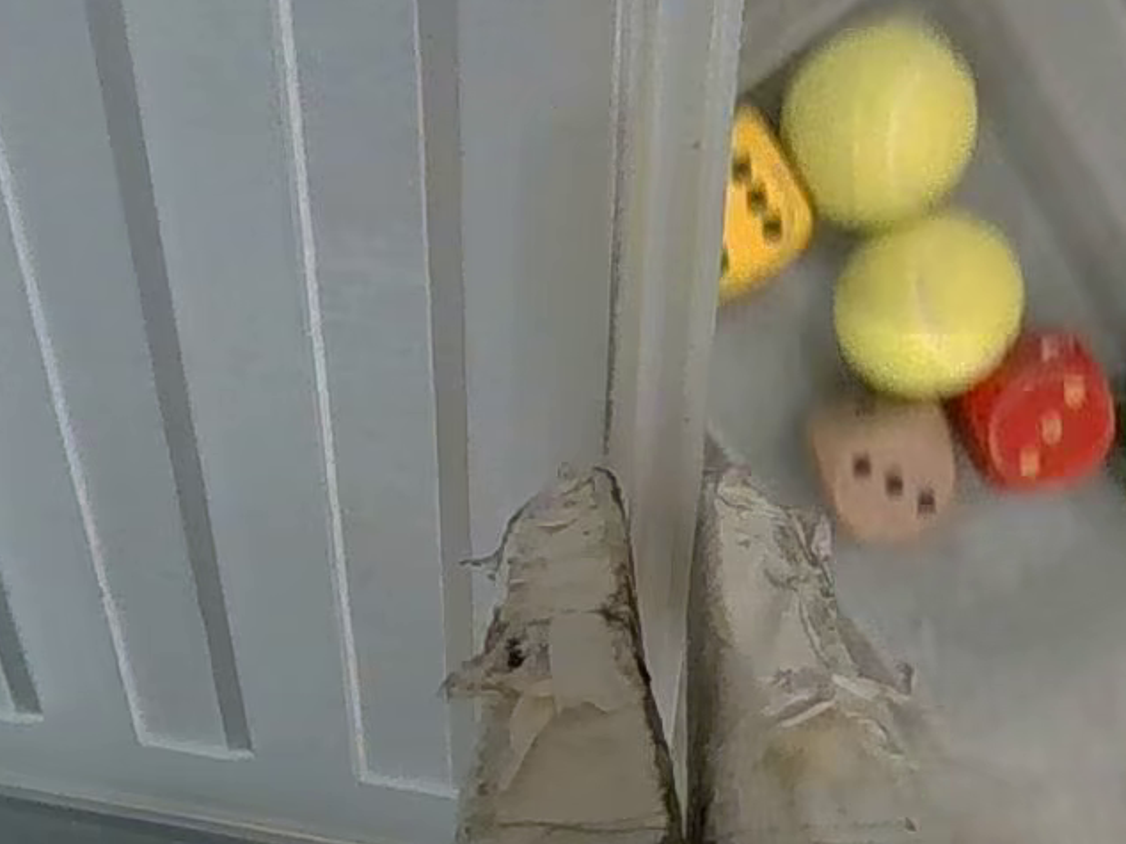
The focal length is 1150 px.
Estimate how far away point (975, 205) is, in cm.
42.8
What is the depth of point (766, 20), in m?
0.405
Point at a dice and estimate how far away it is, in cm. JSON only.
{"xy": [1038, 406], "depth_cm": 40.9}
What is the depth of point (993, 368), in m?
0.412
